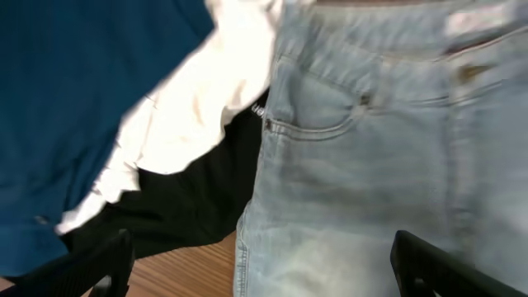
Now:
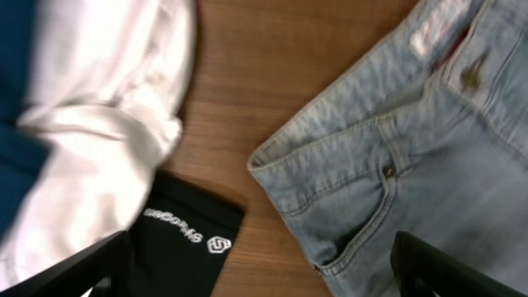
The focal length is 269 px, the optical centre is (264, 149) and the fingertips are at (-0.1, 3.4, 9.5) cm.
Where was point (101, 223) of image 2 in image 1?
[231, 98]
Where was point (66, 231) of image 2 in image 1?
[203, 96]
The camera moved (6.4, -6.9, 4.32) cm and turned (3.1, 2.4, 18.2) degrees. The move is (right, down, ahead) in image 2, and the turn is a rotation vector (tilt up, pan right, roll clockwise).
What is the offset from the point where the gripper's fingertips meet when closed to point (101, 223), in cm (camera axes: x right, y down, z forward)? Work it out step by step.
Same point in image 1: (231, 98)
Lens distortion: small
Corrected for the turn = (231, 98) rotated by (-3.1, -2.4, -18.2) degrees = (208, 127)
Disparity in x = 208 - 101 = 107 px
Pixels from centre = 208 - 264 = -56 px
Depth = (focal length * move right - pixels from centre * move ahead) / disparity = (269 * 6.4 - (-56) * 4.32) / 107 = (1721.6 - (-241.92)) / 107 = 1963.52 / 107 = 18.4 cm
Right of the camera ≈ -11.4 cm
Down from the camera ≈ 5.1 cm
Offset = (right, down, depth) - fingertips = (-11.4, 5.1, 18.4) - (-0.1, 3.4, 9.5) = (-11.3, 1.7, 8.9) cm
Between the fingers? no
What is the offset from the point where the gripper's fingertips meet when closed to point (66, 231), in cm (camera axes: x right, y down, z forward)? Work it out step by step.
Same point in image 1: (203, 96)
Lens distortion: small
Corrected for the turn = (203, 96) rotated by (-3.1, -2.4, -18.2) degrees = (180, 134)
Disparity in x = 180 - 66 = 114 px
Pixels from centre = 180 - 264 = -84 px
Depth = (focal length * move right - pixels from centre * move ahead) / disparity = (269 * 6.4 - (-84) * 4.32) / 114 = (1721.6 - (-362.88)) / 114 = 2084.48 / 114 = 18.3 cm
Right of the camera ≈ -13.7 cm
Down from the camera ≈ 5.6 cm
Offset = (right, down, depth) - fingertips = (-13.7, 5.6, 18.3) - (-0.1, 3.4, 9.5) = (-13.6, 2.2, 8.8) cm
Between the fingers? no
